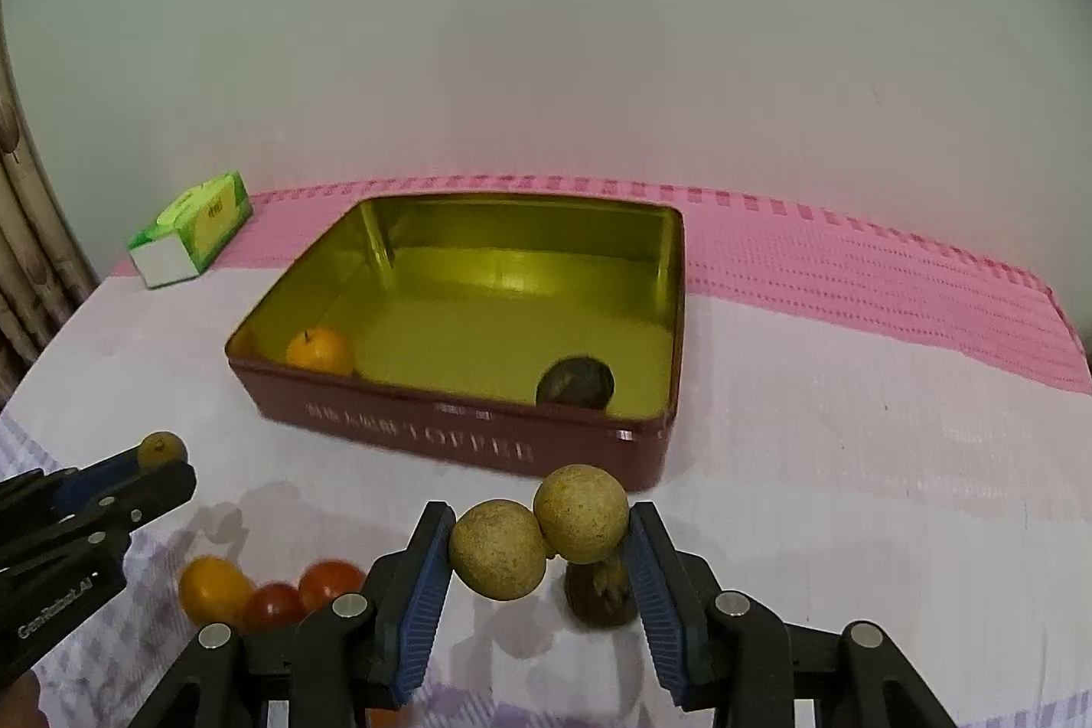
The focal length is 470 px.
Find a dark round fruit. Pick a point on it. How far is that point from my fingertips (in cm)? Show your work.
Where the fingertips would meet: pixel (542, 522), depth ≈ 12.9 cm
Dark round fruit: pixel (578, 380), depth ≈ 20.9 cm
Forward = object depth - fingertip depth = 20.9 - 12.9 = 8.0 cm
Right of the fingertips ≈ 1.7 cm
Down from the fingertips ≈ -4.2 cm
Distance = √(forward² + right² + down²) = √(8.0² + 1.7² + (-4.2)²) = 9.2 cm
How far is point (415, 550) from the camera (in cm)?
9.5
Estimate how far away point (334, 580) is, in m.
0.155
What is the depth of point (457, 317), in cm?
29.0
